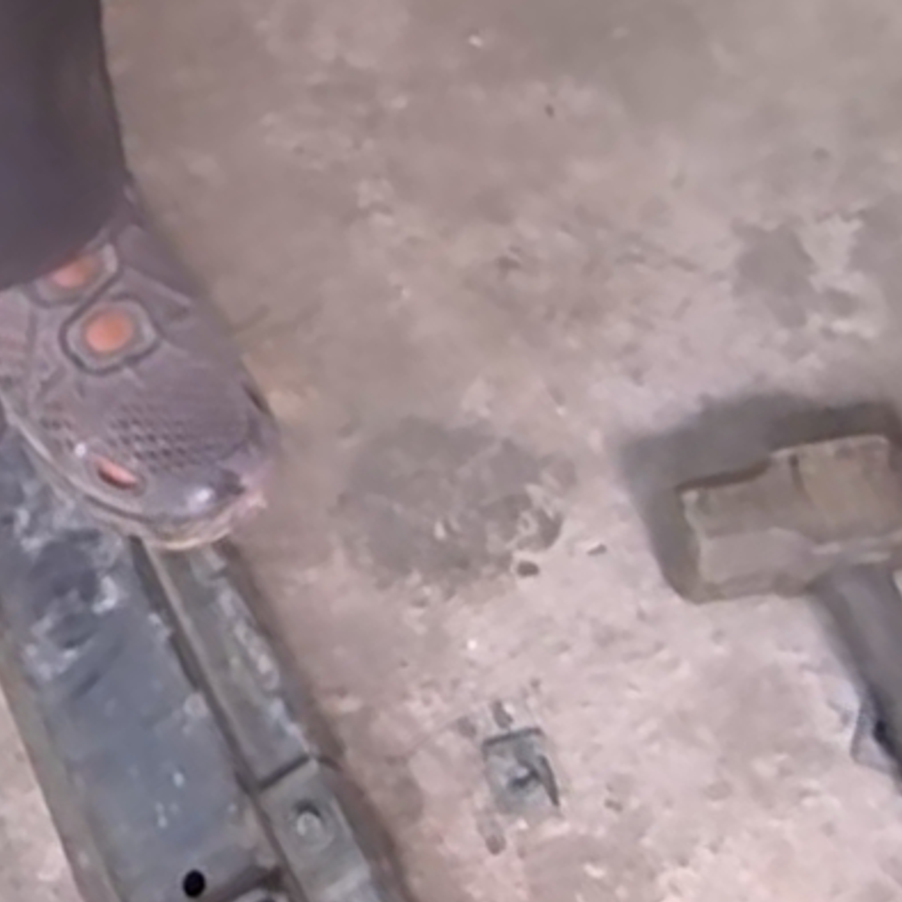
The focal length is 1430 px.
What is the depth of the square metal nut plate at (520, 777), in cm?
67.6
